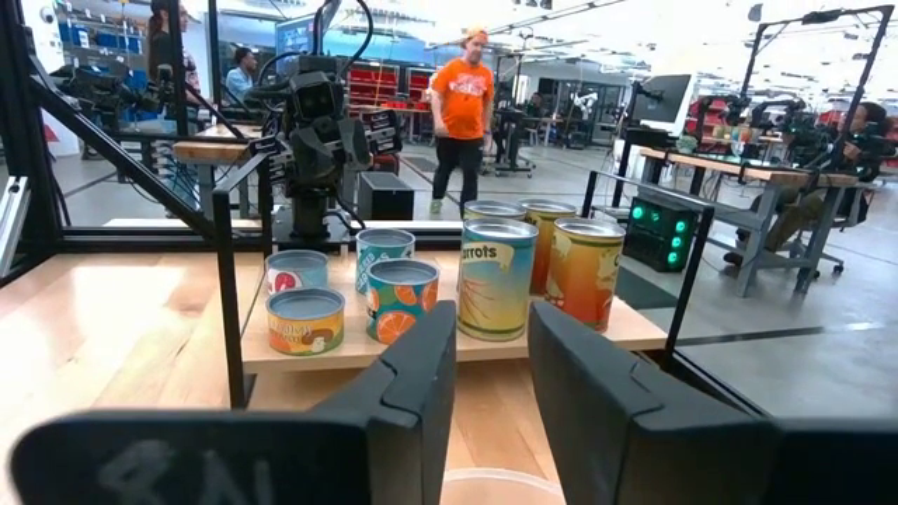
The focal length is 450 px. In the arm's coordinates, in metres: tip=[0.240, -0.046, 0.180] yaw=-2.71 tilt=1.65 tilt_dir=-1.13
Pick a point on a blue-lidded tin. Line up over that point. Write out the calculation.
Blue-lidded tin: at (295, 267)
Where the gripper would land: below the picture
Offset right in the picture ≈ -0.166 m
Offset up in the picture ≈ 0.353 m
Picture right, in the arm's axes = (cos(yaw), sin(yaw)) = (cos(-2.71), sin(-2.71)) = (-0.908, -0.418)
Picture up, in the arm's axes = (-sin(yaw), cos(yaw)) = (0.418, -0.908)
Move = offset right × picture right + offset up × picture up = -0.166 × (-0.908, -0.418) + 0.353 × (0.418, -0.908) = (0.298, -0.251) m
Goal = tip + move = (0.240, -0.046) + (0.298, -0.251) = (0.538, -0.297) m
Distance to move = √(0.298² + (-0.251)²) = 0.390 m
Lined up already (within 0.02 m)? 0.390 ≥ 0.02, so no
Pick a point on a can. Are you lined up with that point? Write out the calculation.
Can: at (497, 239)
Where the gripper would land: below the picture
Offset right in the picture ≈ 0.034 m
Offset up in the picture ≈ 0.275 m
Picture right, in the arm's axes = (cos(yaw), sin(yaw)) = (cos(-2.71), sin(-2.71)) = (-0.908, -0.418)
Picture up, in the arm's axes = (-sin(yaw), cos(yaw)) = (0.418, -0.908)
Move = offset right × picture right + offset up × picture up = 0.034 × (-0.908, -0.418) + 0.275 × (0.418, -0.908) = (0.084, -0.264) m
Goal = tip + move = (0.240, -0.046) + (0.084, -0.264) = (0.324, -0.310) m
Distance to move = √(0.084² + (-0.264)²) = 0.277 m
Lined up (within 0.02 m)? 0.277 ≥ 0.02, so no
